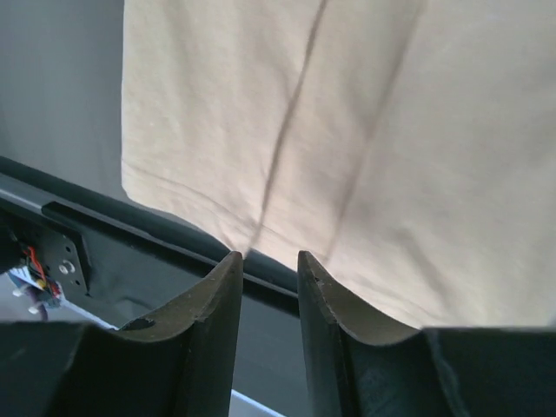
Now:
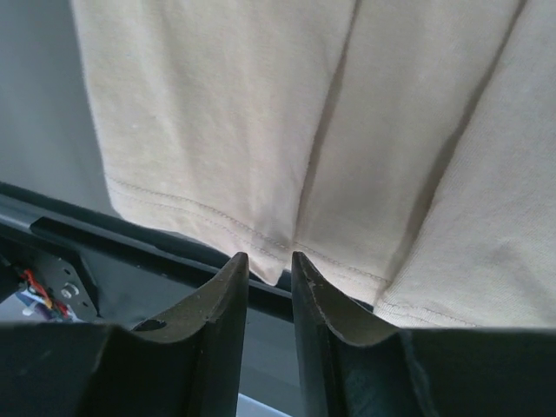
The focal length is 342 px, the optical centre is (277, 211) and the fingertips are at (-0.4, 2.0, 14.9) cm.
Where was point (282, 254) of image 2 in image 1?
[251, 232]
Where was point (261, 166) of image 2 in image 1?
[240, 162]
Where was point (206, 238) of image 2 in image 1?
[193, 218]
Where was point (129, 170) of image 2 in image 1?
[141, 158]
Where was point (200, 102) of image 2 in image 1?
[201, 110]
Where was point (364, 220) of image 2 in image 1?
[310, 207]
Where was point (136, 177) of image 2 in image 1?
[146, 164]
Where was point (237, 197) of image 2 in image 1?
[221, 186]
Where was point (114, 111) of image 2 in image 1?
[138, 111]
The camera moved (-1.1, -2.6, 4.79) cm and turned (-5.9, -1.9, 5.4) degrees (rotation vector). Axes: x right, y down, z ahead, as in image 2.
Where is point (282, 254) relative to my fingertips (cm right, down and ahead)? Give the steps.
Match in image 1: (251, 232)
Lens distortion: small
Without the rotation = (251, 232) rotated by (5.9, 1.9, -5.4) degrees = (263, 199)
Disparity in y = 199 - 254 = -55 px
Pixels from centre = 199 - 211 = -12 px
Depth = (focal length × move down - pixels from centre × move ahead) / disparity = (342 × (-2.6) - (-12) × 4.79) / (-55) = (-889.2 - (-57.48)) / (-55) = -831.72 / (-55) = 15.1 cm
Right of the camera = (x - centre x) × depth / focal length = (282 - 277) × 15.1 / 342 = 0.2 cm
Down from the camera = (y - centre y) × depth / focal length = (254 - 211) × 15.1 / 342 = 1.9 cm
From the fingertips = (right, down, depth) - fingertips = (0.2, 1.9, 15.1) - (-0.4, 2.0, 14.9) = (0.6, -0.1, 0.2) cm
Would the fingertips close on that exact spot? yes
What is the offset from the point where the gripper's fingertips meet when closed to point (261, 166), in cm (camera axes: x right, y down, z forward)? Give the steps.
Match in image 1: (240, 162)
Lens distortion: small
Without the rotation = (240, 162) rotated by (5.9, 1.9, -5.4) degrees = (245, 129)
Disparity in y = 129 - 166 = -37 px
Pixels from centre = 129 - 211 = -82 px
Depth = (focal length × move down - pixels from centre × move ahead) / disparity = (342 × (-2.6) - (-82) × 4.79) / (-37) = (-889.2 - (-392.78)) / (-37) = -496.42 / (-37) = 13.4 cm
Right of the camera = (x - centre x) × depth / focal length = (261 - 277) × 13.4 / 342 = -0.6 cm
Down from the camera = (y - centre y) × depth / focal length = (166 - 211) × 13.4 / 342 = -1.8 cm
From the fingertips = (right, down, depth) - fingertips = (-0.6, -1.8, 13.4) - (-0.4, 2.0, 14.9) = (-0.2, -3.8, -1.5) cm
Would the fingertips close on that exact spot? no
